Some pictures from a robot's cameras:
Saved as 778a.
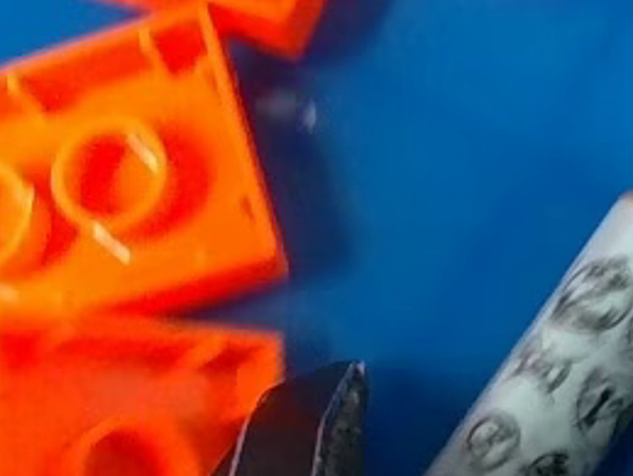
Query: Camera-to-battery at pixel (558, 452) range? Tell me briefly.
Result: I'd say 9.4 cm.
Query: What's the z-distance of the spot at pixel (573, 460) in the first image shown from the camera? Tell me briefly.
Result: Roughly 9.4 cm.
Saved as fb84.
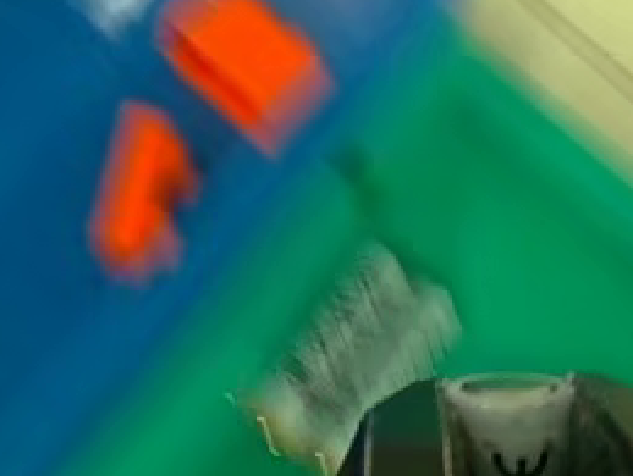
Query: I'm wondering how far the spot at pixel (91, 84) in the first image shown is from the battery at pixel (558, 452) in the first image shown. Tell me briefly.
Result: approx 6.5 cm
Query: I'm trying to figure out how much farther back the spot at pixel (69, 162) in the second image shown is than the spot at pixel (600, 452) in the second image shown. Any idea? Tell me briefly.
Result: Something like 14.1 cm.
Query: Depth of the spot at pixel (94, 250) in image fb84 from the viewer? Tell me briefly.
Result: It's about 21.3 cm away.
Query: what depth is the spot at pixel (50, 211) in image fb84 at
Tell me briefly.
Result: Roughly 21.5 cm from the viewpoint.
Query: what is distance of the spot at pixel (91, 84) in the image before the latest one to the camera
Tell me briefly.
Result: About 11.2 cm from the camera.
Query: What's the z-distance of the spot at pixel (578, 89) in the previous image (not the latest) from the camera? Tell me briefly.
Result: It's roughly 11.6 cm from the lens.
